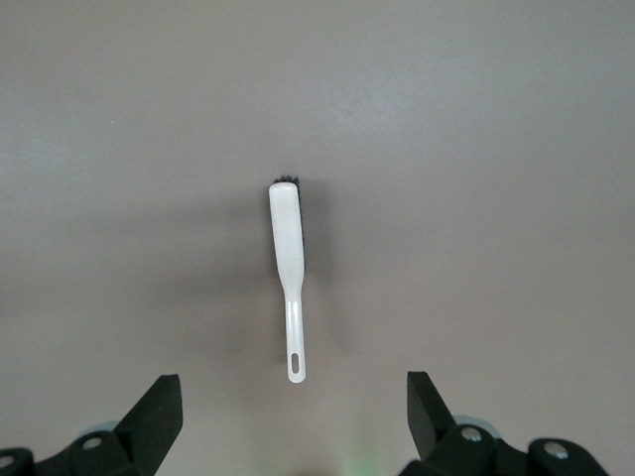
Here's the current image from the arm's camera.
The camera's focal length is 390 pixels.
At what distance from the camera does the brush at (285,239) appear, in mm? 535 mm.
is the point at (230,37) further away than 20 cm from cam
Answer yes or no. Yes.
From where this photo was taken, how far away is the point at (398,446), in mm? 655 mm.
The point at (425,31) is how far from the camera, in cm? 49.9 cm.
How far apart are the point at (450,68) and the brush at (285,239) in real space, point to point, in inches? 12.6 in.
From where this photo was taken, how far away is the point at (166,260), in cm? 58.2 cm.
